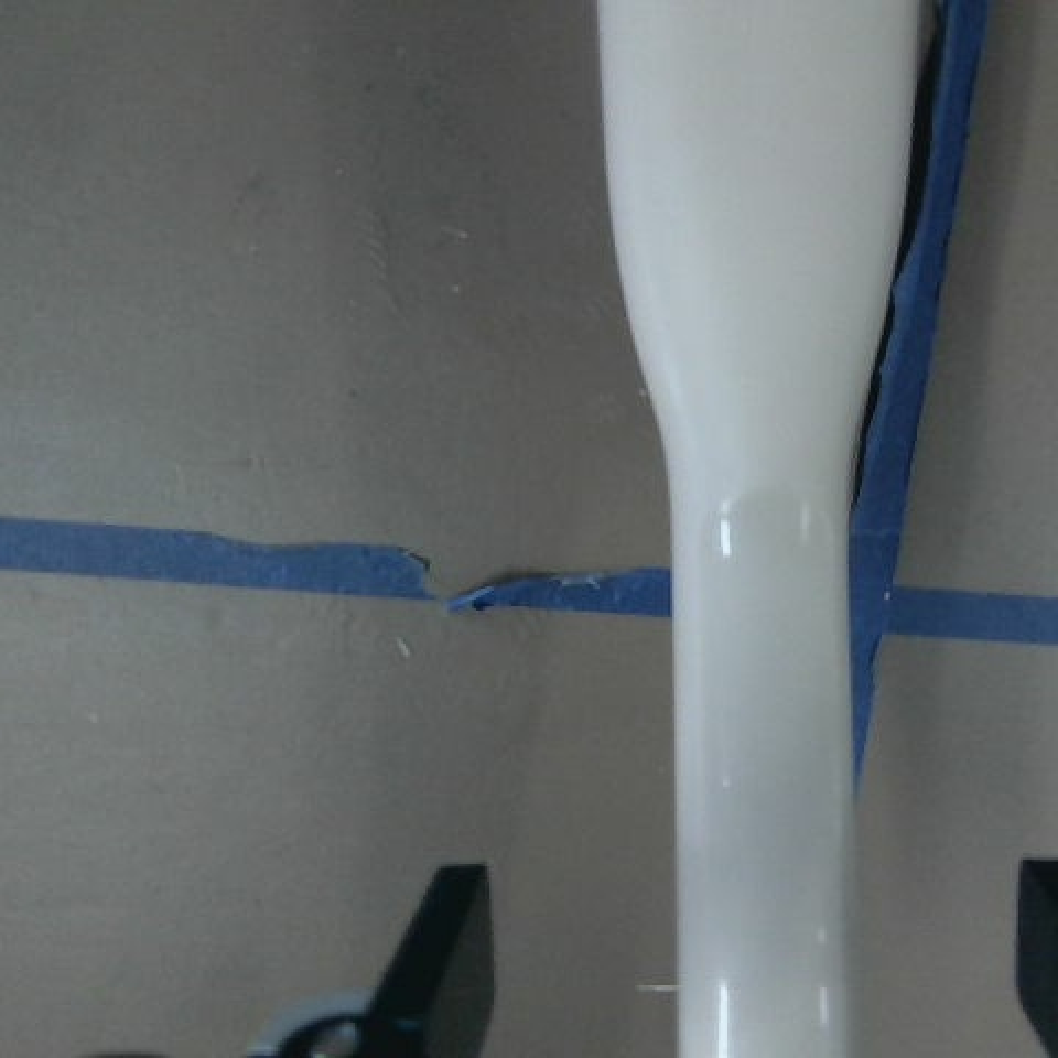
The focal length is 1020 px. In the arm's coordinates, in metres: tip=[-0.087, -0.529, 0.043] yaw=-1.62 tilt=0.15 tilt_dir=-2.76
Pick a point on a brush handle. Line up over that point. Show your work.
Brush handle: at (754, 111)
Spot straight below the gripper: (720, 770)
Offset right in the picture: about -0.003 m
Offset up in the picture: about 0.114 m
Picture right, in the arm's axes = (cos(yaw), sin(yaw)) = (cos(-1.62), sin(-1.62)) = (-0.049, -0.999)
Picture up, in the arm's axes = (-sin(yaw), cos(yaw)) = (0.999, -0.049)
Move = offset right * picture right + offset up * picture up = -0.003 * (-0.049, -0.999) + 0.114 * (0.999, -0.049) = (0.114, -0.003) m
Target = tip + move = (-0.087, -0.529) + (0.114, -0.003) = (0.027, -0.532) m
Length of the move = sqrt(0.114^2 + (-0.003)^2) = 0.114 m
Lined up before moving (within 0.02 m)? 0.114 >= 0.02, so no
